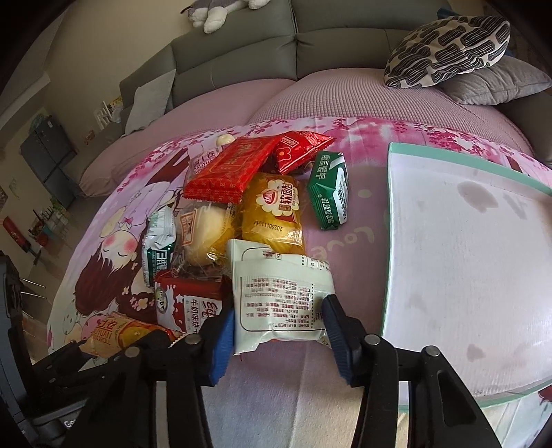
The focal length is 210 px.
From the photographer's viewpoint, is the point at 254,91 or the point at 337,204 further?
the point at 254,91

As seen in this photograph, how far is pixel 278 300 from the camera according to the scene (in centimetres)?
11.0

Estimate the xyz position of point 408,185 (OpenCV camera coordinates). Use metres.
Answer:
(0.131, -0.059, 0.181)

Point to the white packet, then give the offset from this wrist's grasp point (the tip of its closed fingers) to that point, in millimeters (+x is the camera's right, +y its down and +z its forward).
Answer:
[279,303], offset (-1, -5, -20)

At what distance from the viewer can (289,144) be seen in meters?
0.204

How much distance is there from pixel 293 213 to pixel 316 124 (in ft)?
0.740

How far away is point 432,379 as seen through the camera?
0.157ft

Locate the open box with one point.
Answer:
(466, 258)

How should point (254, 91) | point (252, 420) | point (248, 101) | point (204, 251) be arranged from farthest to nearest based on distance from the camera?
point (254, 91)
point (248, 101)
point (204, 251)
point (252, 420)

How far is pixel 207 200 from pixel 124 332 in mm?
128

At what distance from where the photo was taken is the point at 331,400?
0.103 m

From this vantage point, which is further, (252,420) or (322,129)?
(322,129)

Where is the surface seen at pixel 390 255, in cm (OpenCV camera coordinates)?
(6.9, 0.8, 12.0)

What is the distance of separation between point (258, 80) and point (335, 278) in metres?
0.946

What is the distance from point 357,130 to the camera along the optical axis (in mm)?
262

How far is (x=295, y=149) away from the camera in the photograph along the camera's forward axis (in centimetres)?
20.1

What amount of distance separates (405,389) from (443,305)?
0.209 ft

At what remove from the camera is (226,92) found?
0.688 metres

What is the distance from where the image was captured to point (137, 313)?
177mm
